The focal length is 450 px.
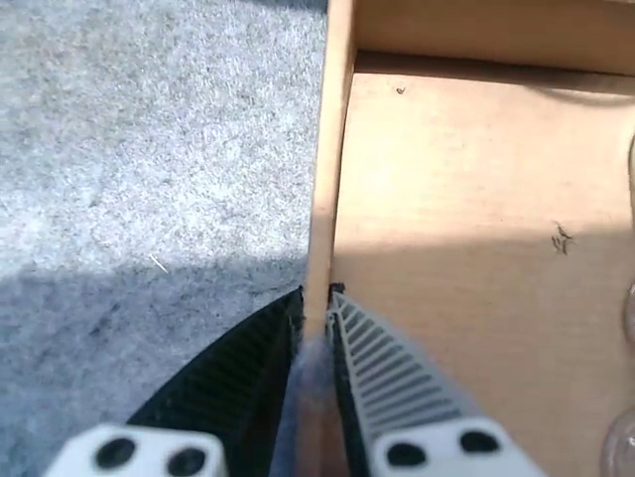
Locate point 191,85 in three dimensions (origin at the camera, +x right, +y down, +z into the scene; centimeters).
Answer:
(-5.8, -7.0, 20.8)

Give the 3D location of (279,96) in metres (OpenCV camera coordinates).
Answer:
(-0.018, -0.066, 0.210)

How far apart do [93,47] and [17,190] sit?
7.4 centimetres

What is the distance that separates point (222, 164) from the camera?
204mm

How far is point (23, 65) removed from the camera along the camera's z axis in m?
0.204

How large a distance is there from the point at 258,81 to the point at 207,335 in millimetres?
118

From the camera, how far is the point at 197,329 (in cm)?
19.1

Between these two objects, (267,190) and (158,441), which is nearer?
(158,441)

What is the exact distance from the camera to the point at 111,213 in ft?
0.646

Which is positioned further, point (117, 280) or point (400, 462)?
point (117, 280)

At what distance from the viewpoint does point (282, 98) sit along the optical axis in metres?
0.210

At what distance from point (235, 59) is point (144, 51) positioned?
1.66 inches

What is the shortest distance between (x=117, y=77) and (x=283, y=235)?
10.5 cm

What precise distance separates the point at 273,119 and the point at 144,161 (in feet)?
0.201

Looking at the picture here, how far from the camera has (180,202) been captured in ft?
0.657

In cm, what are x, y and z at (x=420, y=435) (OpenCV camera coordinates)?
(1.8, 3.5, 7.8)

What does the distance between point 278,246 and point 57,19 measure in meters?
0.148

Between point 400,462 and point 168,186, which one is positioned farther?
point 168,186

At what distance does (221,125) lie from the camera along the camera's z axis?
0.678 feet

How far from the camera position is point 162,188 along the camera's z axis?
7.90 inches

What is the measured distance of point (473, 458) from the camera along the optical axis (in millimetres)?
73
